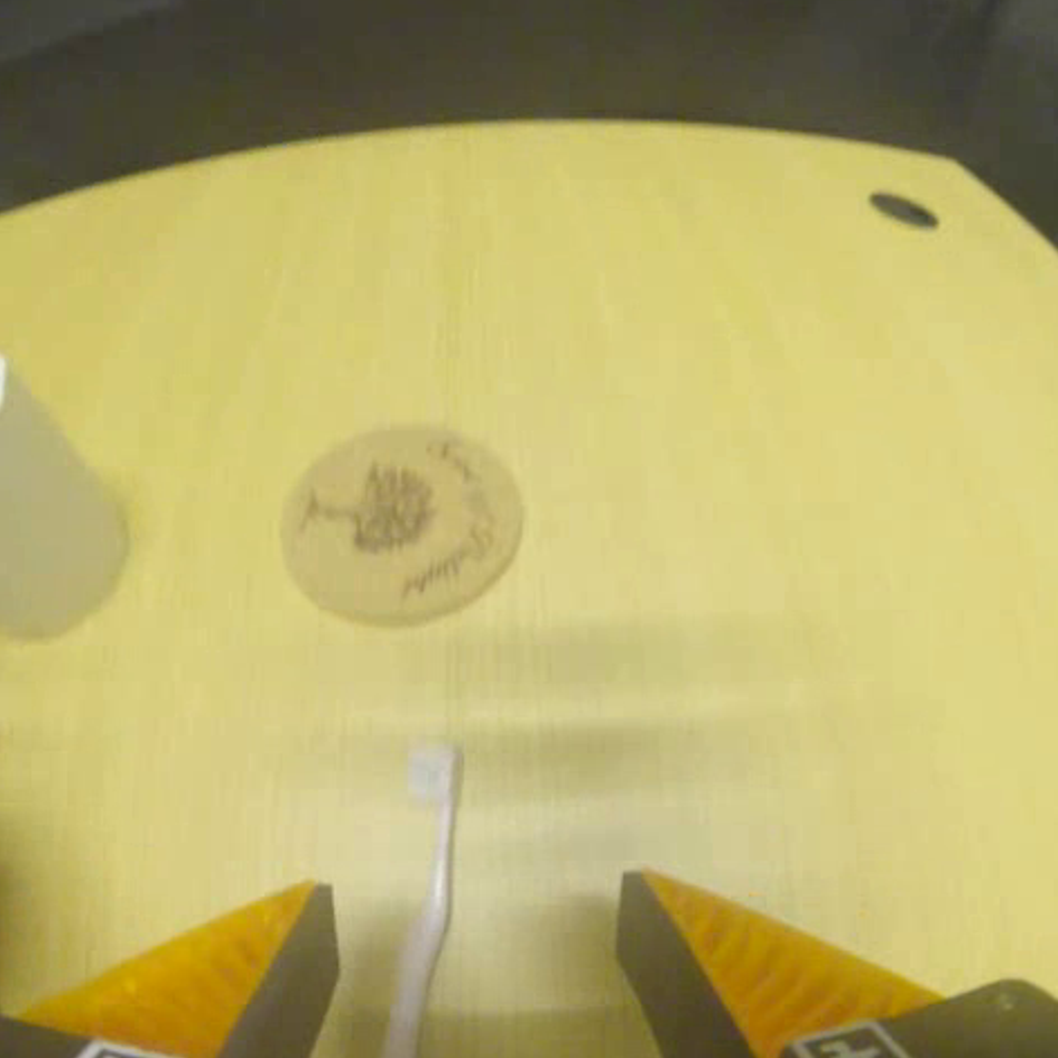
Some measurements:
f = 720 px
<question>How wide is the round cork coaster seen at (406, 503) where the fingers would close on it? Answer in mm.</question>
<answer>roughly 95 mm</answer>
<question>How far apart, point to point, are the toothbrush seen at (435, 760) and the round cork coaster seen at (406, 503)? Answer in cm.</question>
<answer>approx 11.6 cm</answer>
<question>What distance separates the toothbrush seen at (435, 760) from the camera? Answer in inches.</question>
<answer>The toothbrush seen at (435, 760) sits about 9.1 in away.</answer>
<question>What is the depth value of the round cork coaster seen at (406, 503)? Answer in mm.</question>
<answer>Estimated at 283 mm.</answer>
